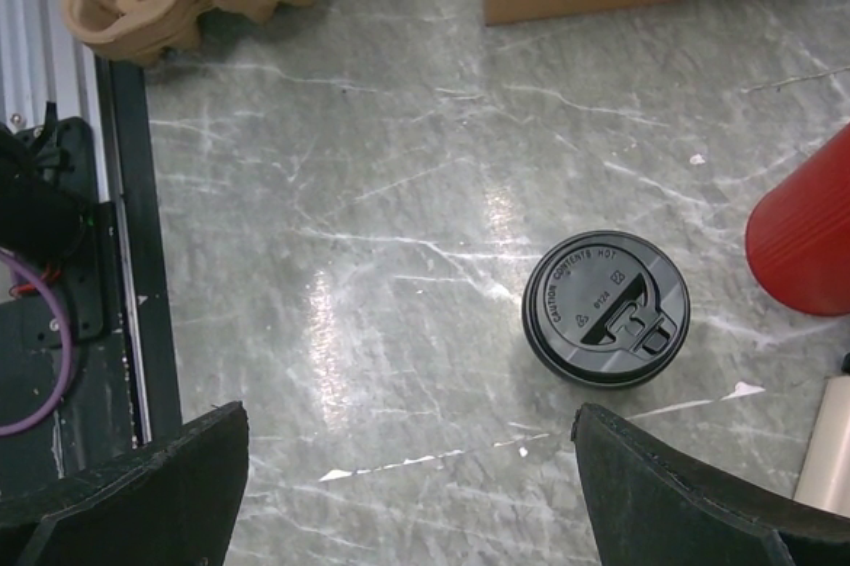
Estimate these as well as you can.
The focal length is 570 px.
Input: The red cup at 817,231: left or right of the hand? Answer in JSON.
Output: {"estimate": "right"}
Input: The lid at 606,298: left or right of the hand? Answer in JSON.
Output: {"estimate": "right"}
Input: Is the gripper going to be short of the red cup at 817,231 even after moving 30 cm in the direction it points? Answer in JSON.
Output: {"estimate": false}
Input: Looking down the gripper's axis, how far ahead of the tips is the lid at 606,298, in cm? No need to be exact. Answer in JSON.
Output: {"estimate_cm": 14}
